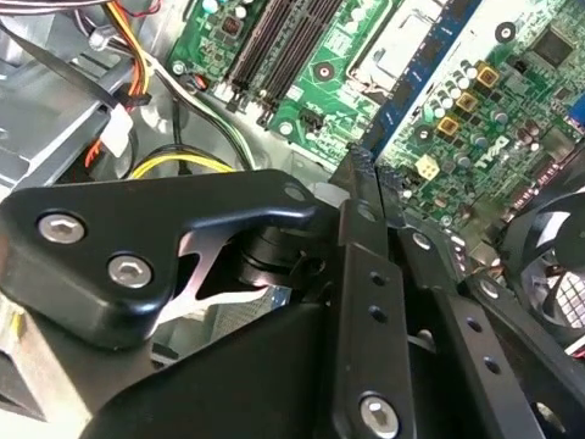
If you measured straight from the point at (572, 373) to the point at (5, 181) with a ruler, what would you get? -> Roughly 17.7 cm in a straight line.
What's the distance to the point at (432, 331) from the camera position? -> Close to 9.2 cm.
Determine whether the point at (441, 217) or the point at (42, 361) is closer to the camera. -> The point at (42, 361) is closer to the camera.
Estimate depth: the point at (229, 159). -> The camera is 32.3 cm from the point at (229, 159).
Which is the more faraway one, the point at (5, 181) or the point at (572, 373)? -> The point at (5, 181) is deeper.
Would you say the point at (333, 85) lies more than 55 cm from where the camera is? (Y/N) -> N
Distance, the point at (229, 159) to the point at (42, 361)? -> Just about 25.7 cm.
